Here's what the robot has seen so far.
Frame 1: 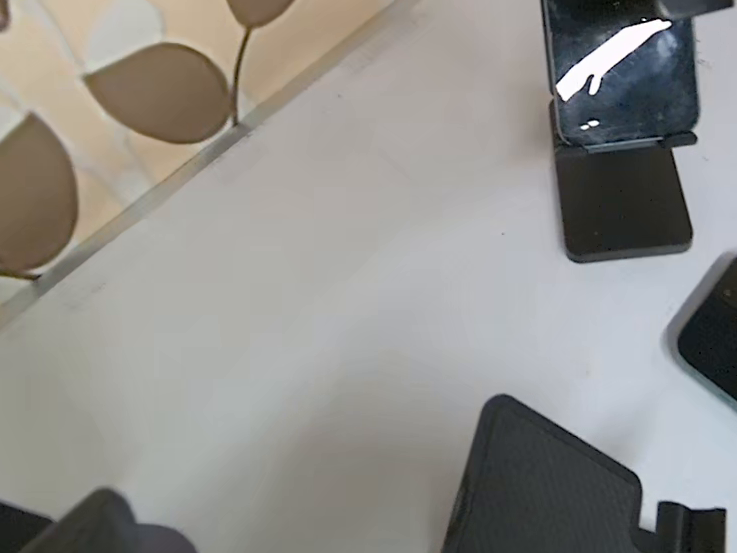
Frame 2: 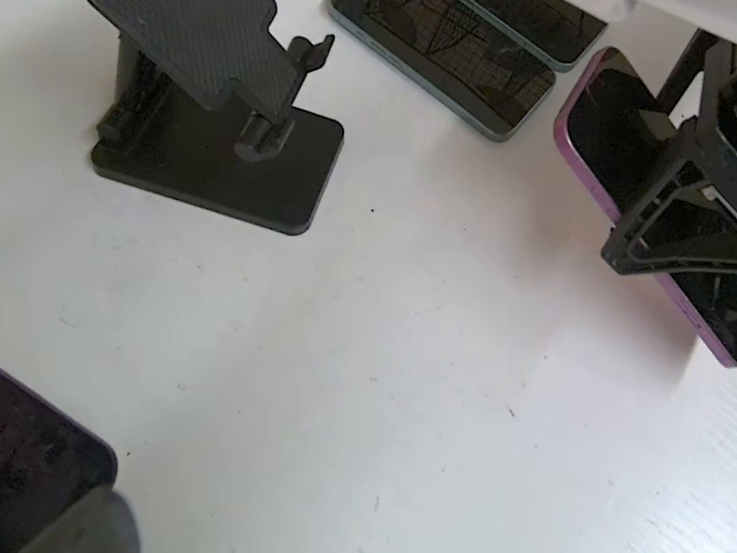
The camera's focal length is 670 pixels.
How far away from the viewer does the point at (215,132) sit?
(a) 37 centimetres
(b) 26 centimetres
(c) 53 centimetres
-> (a)
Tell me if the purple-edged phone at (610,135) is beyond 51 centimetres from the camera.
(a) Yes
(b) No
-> (b)
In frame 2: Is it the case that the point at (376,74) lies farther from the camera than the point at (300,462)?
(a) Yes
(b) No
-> (a)
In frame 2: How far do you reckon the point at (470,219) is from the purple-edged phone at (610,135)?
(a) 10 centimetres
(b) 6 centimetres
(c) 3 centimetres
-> (a)
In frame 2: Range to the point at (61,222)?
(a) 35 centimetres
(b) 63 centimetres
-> (a)
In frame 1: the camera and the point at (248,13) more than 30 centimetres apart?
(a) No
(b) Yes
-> (b)
